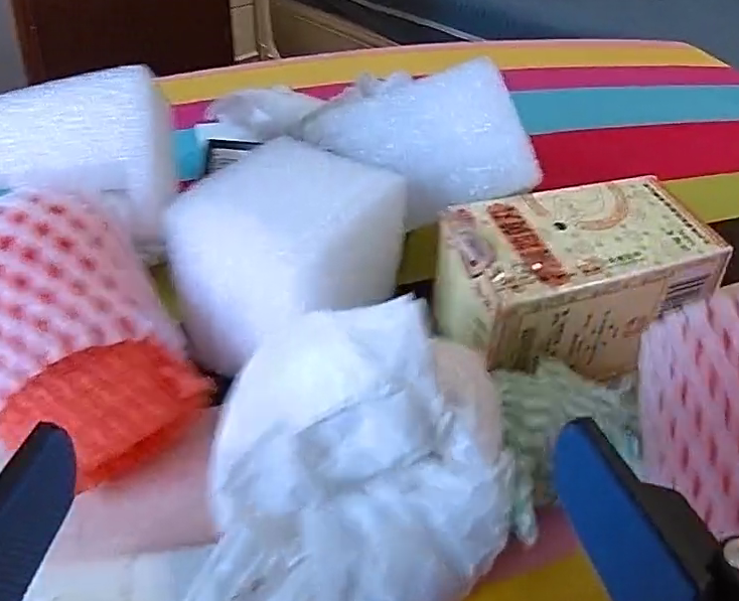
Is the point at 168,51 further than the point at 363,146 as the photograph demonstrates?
Yes

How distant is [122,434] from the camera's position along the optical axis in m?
0.161

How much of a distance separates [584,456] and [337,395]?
2.08 inches

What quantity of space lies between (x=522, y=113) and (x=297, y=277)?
0.276m

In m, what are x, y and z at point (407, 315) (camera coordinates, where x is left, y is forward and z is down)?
(-0.008, 0.135, 0.003)

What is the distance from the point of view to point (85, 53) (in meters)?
0.644

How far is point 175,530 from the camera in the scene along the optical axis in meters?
0.174

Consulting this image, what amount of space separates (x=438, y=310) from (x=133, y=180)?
0.116 m

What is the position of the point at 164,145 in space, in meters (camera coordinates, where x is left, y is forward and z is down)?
(0.072, 0.206, -0.054)

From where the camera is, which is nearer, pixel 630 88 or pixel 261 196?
pixel 261 196

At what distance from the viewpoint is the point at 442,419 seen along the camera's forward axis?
131 mm

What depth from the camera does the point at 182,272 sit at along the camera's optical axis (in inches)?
7.41

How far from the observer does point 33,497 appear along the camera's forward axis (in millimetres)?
89

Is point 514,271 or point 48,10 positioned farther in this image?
point 48,10

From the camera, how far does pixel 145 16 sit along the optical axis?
660 millimetres

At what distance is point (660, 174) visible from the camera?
0.336 m

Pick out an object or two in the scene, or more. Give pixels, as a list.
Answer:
- pink net sleeve (45, 311)
